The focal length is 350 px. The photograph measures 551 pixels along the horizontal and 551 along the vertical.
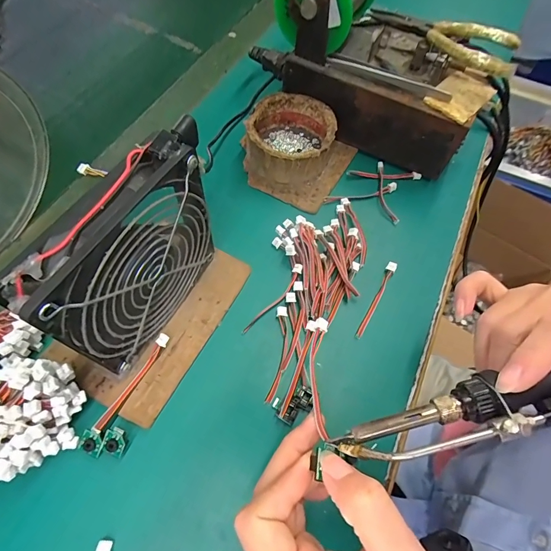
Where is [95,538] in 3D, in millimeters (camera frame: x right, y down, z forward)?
(-111, 163, 215)

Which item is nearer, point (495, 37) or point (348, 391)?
point (348, 391)

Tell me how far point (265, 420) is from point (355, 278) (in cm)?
13.8

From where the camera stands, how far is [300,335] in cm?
27.2

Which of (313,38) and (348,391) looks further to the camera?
(313,38)

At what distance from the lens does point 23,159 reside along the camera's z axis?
0.269 m

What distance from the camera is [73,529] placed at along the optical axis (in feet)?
0.707

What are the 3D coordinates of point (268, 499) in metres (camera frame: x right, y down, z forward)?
(-0.003, 0.097, 0.151)

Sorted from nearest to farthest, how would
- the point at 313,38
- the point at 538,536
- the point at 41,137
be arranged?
the point at 538,536, the point at 41,137, the point at 313,38

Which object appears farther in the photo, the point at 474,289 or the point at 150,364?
the point at 150,364

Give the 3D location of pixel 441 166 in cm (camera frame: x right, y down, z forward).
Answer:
(16.1, -10.5, 33.5)

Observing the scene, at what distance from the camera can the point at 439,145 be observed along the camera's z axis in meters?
0.318

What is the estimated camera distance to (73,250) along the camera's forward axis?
0.161 metres

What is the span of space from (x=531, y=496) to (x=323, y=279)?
0.193 meters

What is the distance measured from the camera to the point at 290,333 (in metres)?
0.273

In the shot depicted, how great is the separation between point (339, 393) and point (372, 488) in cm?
11.3

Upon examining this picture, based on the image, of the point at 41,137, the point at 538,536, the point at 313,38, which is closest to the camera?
the point at 538,536

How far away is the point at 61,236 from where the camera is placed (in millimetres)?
161

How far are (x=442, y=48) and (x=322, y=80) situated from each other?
10.4cm

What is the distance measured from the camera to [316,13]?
28.6cm

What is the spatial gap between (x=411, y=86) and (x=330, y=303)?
206mm

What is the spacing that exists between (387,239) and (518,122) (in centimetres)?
99.5

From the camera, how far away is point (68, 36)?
44.1cm
